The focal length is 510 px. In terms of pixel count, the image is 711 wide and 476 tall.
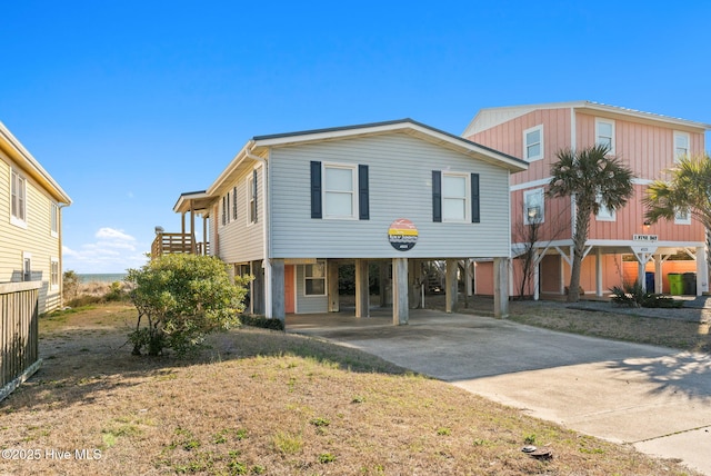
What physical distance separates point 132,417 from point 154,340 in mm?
3182

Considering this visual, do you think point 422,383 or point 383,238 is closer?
point 422,383

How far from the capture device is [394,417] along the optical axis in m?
5.41

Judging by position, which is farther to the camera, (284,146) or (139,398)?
(284,146)

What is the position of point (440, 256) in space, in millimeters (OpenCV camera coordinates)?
(2635, 568, 15789)

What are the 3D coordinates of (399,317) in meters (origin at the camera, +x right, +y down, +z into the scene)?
(1.33, 2.41, 15.45)

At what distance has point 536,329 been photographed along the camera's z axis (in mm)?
14219

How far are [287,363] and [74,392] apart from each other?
2.88 meters

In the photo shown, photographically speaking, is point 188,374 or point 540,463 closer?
point 540,463

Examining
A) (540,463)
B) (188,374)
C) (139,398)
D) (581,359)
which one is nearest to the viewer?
(540,463)

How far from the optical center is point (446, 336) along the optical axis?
12.8m

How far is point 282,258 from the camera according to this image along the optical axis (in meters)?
13.8

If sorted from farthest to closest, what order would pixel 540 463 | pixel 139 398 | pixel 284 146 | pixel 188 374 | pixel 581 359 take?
pixel 284 146, pixel 581 359, pixel 188 374, pixel 139 398, pixel 540 463

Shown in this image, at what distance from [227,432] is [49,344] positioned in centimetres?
728

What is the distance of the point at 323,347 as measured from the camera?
10.1 meters

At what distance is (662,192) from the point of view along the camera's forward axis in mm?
17453

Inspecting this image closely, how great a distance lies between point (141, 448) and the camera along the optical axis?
452 centimetres

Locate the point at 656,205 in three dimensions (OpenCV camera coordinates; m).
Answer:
(11.65, -1.27, 19.75)

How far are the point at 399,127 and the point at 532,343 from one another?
702 cm

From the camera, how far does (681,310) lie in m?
15.8

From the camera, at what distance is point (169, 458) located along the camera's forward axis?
4324 millimetres

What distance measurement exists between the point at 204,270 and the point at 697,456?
674cm

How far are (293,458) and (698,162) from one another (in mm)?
17453
